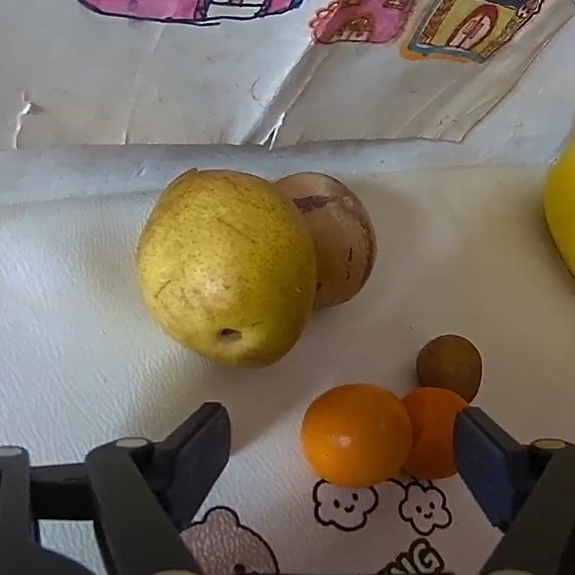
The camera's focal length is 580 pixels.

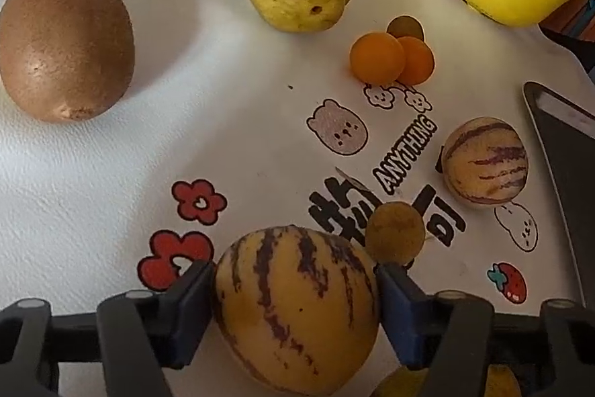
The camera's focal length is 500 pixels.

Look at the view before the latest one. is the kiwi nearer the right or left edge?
right
